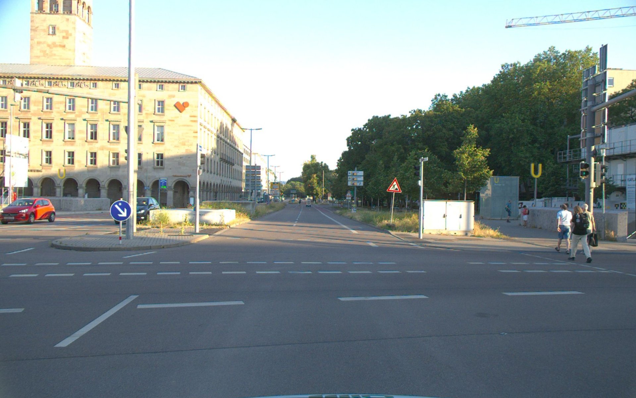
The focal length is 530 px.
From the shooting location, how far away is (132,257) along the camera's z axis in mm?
15140

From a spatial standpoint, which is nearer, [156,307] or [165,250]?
[156,307]

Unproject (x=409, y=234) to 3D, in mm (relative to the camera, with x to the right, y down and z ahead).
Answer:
(4515, 1935, 28001)

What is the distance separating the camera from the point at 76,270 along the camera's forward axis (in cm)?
1210

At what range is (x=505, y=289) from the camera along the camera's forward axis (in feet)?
33.1

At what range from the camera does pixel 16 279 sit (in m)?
10.7

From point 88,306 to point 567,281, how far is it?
9342 mm

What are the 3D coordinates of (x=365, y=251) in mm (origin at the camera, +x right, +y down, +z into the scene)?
(1441, 1828, 18338)

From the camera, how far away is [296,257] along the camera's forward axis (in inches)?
622

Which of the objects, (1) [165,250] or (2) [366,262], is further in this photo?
(1) [165,250]

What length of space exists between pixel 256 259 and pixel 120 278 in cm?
463

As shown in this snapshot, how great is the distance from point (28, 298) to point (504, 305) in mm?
7590

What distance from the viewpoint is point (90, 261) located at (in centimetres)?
1381

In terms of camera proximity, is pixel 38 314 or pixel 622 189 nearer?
pixel 38 314

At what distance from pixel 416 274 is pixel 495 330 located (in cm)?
564

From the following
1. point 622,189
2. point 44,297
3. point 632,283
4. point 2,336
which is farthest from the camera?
point 622,189

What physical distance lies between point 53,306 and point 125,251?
780 centimetres

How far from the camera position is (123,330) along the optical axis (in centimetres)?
655

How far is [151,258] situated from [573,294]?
34.0 ft

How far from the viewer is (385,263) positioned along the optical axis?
48.5 ft

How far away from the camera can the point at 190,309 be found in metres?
7.78

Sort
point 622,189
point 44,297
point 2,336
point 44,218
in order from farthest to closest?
point 622,189 → point 44,218 → point 44,297 → point 2,336

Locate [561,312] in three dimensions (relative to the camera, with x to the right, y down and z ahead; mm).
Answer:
(3508, 1628, 7857)
